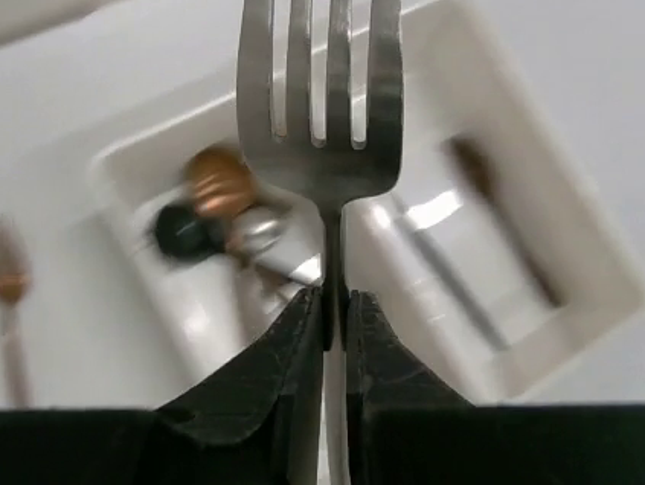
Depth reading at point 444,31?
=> 45.0 cm
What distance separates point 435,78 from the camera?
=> 49.6 cm
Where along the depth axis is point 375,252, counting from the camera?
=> 44.4 cm
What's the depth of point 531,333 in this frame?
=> 46.9 cm
